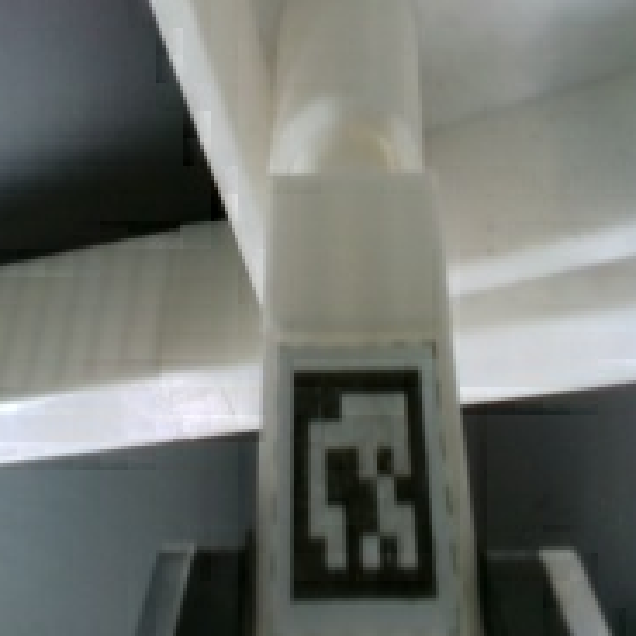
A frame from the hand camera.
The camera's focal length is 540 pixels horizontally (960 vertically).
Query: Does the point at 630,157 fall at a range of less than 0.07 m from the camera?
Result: no
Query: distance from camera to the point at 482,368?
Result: 14.2 cm
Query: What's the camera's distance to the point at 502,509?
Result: 25.7 cm
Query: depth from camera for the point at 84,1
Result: 13.0 cm
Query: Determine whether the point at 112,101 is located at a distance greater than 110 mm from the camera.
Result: yes
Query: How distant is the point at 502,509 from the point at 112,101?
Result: 19.9 cm
